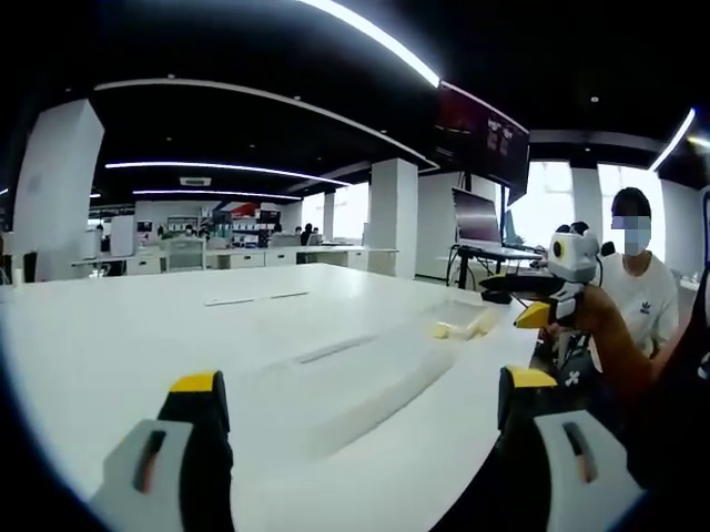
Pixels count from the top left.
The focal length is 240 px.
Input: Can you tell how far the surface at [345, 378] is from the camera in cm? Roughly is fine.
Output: 25 cm
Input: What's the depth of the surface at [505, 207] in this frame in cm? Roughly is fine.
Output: 141 cm
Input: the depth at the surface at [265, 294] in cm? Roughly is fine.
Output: 61 cm
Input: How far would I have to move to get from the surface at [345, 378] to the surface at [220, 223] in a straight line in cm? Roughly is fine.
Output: 596 cm
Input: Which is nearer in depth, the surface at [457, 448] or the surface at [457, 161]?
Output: The surface at [457, 448]
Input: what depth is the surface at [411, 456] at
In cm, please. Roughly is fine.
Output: 13 cm
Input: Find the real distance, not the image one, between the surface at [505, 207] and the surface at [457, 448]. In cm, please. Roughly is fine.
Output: 169 cm
